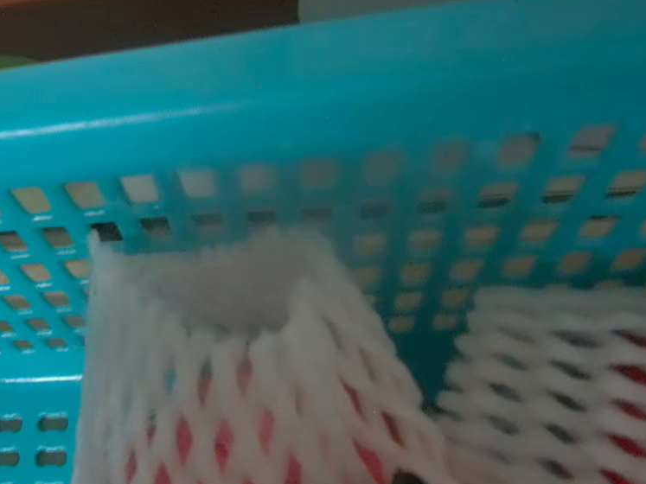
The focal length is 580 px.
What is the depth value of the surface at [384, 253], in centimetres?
12.5 cm
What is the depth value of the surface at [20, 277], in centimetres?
12.2 cm
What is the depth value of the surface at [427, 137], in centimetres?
9.8 cm
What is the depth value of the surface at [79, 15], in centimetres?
13.6 cm
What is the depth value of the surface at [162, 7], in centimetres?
13.8 cm
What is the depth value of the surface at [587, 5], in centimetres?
9.3 cm
